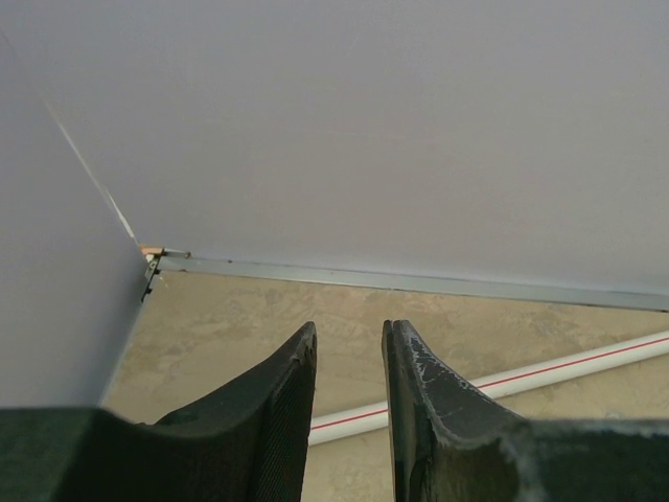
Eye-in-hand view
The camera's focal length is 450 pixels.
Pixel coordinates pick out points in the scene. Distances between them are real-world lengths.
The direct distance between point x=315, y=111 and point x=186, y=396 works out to 333 millimetres.
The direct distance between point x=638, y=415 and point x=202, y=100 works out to 556 millimetres.
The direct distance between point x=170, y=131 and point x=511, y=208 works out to 351 millimetres.
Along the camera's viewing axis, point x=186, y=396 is 506 millimetres out.
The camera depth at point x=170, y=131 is 448 millimetres.
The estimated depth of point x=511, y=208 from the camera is 461 millimetres.
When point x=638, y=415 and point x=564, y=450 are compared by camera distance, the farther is point x=638, y=415.
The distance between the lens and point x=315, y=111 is 402 millimetres.
